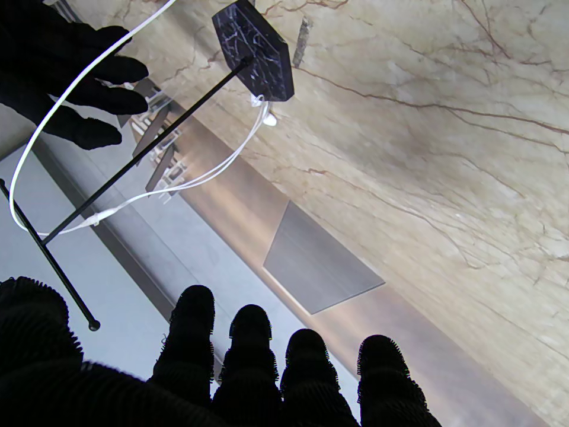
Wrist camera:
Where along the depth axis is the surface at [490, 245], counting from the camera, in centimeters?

Roughly 26.0 cm from the viewpoint.

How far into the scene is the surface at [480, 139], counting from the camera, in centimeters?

19.8 cm or so.

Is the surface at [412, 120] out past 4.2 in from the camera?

yep

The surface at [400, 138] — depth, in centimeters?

Around 24.8 cm.

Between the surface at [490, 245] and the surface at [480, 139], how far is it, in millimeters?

That's roughly 100 mm.

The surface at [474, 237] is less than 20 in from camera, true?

yep

